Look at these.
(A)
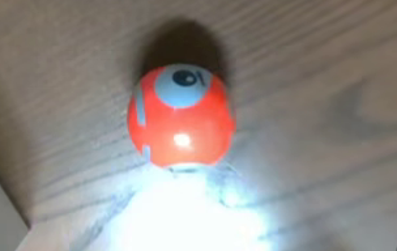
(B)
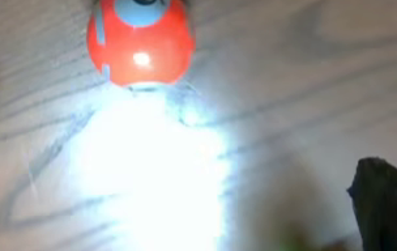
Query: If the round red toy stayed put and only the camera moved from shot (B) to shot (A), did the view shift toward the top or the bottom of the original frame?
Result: the top
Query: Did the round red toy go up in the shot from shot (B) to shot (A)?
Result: no
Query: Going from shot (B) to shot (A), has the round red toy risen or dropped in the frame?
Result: dropped
